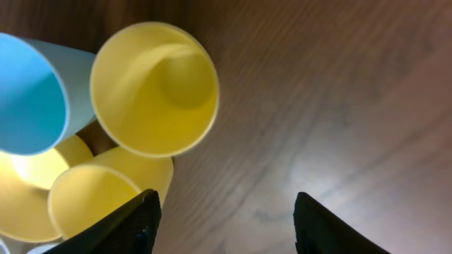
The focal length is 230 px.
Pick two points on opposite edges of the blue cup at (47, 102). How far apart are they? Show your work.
Actual span ≈ 6.7 cm
Opposite edges: (47, 43), (47, 149)
Span in the image = 149 - 43 = 106 px
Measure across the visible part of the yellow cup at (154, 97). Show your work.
Actual span ≈ 7.8 cm
Opposite edges: (154, 22), (154, 156)
Span in the image = 156 - 22 = 134 px
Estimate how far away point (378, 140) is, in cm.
20.5
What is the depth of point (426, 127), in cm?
19.8
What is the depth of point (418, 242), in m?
0.230
